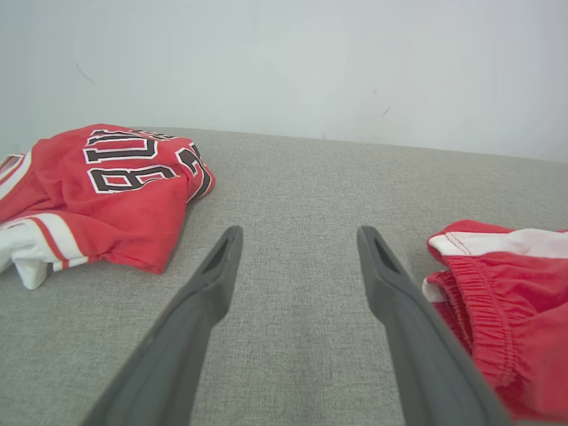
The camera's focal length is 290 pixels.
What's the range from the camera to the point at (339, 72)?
515 millimeters
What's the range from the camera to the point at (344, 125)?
575 millimeters
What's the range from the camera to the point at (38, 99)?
542 millimeters
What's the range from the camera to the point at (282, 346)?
169 millimeters
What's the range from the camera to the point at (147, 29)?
475 millimeters
